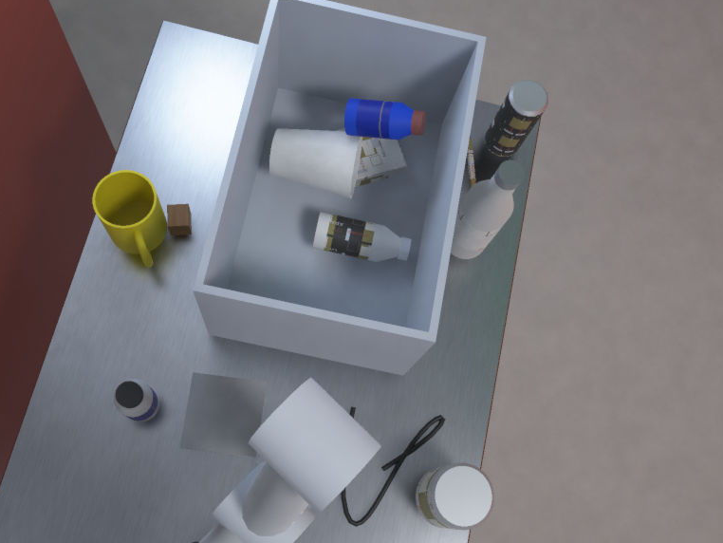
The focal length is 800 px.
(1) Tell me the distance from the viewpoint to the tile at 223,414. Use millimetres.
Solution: 1015
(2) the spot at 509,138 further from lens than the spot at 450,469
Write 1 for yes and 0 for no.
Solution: 1
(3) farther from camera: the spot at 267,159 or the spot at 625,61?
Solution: spot at 625,61
